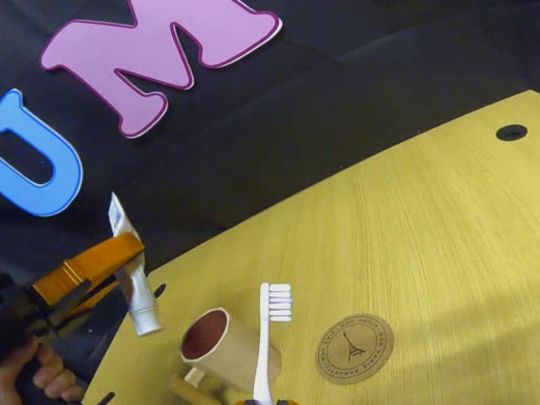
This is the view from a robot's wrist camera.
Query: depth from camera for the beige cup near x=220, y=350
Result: Close to 29 cm.
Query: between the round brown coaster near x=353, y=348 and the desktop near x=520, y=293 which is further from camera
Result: The farther one is the round brown coaster.
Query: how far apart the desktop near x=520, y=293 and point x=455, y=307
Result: Approximately 7 cm.
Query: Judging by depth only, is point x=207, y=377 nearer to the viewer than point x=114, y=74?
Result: Yes.
